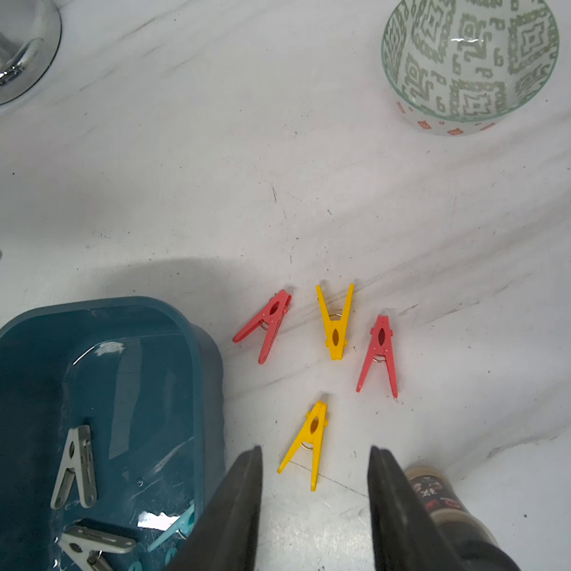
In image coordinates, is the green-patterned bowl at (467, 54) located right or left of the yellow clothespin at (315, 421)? right
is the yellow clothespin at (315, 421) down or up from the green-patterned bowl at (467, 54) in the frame down
